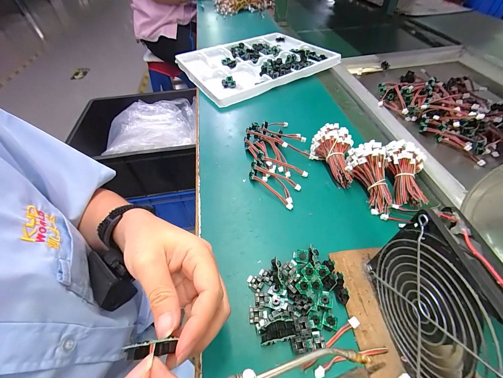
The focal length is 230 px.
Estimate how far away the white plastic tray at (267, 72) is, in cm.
62.2
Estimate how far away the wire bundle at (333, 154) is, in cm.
36.2
